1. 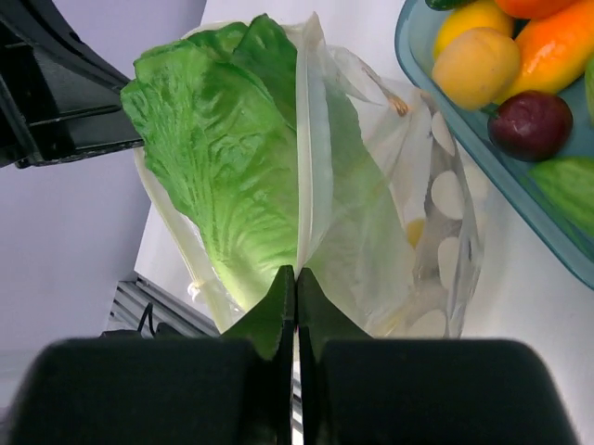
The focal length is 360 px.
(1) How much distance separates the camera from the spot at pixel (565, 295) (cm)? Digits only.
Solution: 30.3
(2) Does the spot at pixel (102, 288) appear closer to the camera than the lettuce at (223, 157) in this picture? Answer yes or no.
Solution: No.
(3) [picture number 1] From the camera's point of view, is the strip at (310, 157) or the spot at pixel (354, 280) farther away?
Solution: spot at pixel (354, 280)
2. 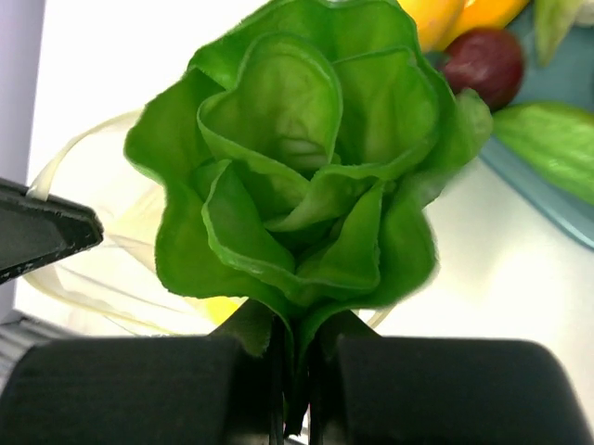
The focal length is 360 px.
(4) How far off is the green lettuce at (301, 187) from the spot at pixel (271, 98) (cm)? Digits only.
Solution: 3.0
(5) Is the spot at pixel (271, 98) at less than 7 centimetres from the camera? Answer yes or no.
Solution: No.
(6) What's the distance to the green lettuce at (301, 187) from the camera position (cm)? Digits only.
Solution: 10.2
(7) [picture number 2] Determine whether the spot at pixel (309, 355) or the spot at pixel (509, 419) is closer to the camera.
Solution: spot at pixel (509, 419)
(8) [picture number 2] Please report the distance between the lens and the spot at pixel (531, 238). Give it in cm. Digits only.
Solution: 27.6
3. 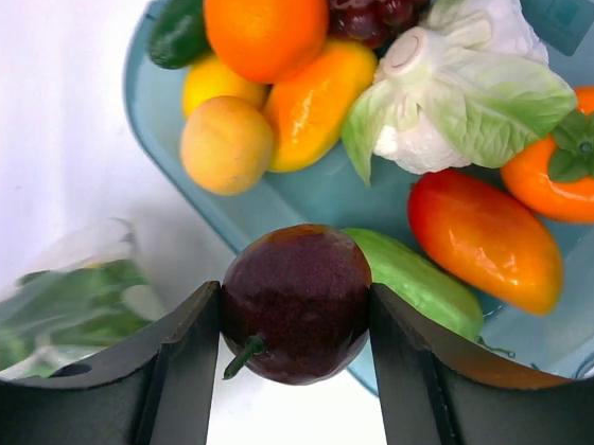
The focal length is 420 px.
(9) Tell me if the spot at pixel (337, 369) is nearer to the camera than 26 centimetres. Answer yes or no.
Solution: Yes.
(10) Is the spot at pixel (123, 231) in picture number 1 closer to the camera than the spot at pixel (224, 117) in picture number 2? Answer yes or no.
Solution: No.
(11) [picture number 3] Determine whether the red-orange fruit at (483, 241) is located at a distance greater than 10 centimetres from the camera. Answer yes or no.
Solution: Yes.
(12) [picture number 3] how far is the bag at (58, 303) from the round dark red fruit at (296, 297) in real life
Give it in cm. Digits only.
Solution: 17.0
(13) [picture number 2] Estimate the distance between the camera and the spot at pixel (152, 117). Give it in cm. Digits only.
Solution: 10.9
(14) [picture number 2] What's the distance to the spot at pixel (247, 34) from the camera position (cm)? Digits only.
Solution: 11.3
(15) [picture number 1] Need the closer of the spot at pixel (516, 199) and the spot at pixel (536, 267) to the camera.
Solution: spot at pixel (516, 199)
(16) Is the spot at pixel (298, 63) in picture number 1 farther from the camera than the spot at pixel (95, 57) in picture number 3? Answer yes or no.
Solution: No.
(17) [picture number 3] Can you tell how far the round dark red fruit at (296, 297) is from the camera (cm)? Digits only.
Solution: 12.8
